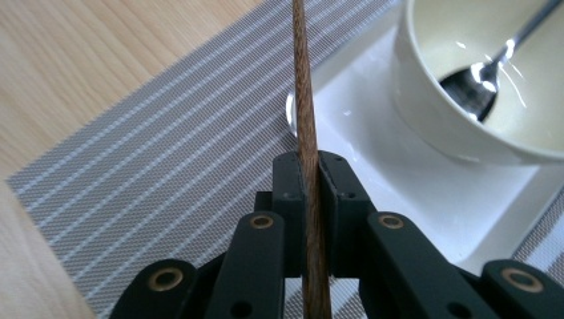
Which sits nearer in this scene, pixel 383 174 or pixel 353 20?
pixel 383 174

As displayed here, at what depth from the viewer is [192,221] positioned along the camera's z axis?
169mm

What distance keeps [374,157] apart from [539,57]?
116 mm

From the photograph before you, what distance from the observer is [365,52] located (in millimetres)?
204

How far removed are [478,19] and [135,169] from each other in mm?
235

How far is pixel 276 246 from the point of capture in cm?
6.4

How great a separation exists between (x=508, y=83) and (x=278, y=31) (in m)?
0.157

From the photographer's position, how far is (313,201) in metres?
0.094

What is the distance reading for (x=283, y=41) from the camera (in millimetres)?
207

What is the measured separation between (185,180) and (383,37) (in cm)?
16.9

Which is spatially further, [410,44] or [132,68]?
[132,68]

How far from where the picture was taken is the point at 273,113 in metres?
0.191

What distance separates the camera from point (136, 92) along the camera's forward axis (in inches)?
7.57

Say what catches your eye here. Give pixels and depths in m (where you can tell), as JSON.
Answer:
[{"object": "thin brown wooden chopstick", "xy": [302, 80]}, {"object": "bowl", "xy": [439, 113], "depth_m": 0.131}, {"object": "plate", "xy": [373, 145], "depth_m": 0.184}]

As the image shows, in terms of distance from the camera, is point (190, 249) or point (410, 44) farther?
point (190, 249)

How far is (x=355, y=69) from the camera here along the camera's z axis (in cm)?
20.0

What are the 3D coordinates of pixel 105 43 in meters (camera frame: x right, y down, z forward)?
(-0.123, -0.083, 0.202)

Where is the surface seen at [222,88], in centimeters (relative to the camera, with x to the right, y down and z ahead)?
(-3.9, -4.8, 19.5)
